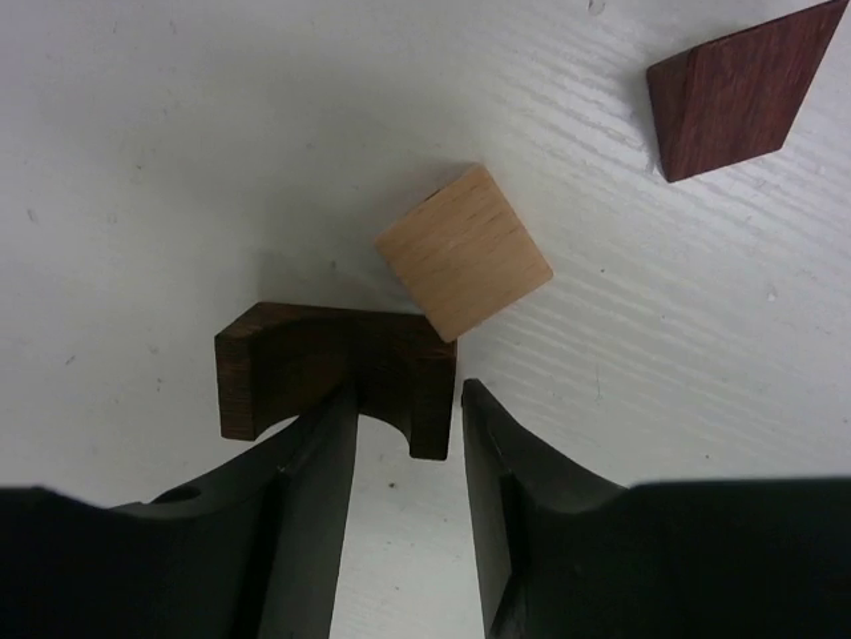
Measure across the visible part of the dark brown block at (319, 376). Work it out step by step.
Real size ≈ 5.9 cm
Edges: (217, 366), (452, 390)
Size in pixels = √((452 − 217)² + (390 − 366)²) = 236 px
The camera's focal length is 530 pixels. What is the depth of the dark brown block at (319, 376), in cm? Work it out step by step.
Depth = focal length × real size ÷ size in pixels = 530 × 5.9 ÷ 236 = 13.2 cm
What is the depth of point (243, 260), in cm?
14.9
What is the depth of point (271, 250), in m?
0.148
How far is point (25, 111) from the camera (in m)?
0.139
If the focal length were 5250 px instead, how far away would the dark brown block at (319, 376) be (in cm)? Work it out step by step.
Depth = focal length × real size ÷ size in pixels = 5250 × 5.9 ÷ 236 = 131.3 cm
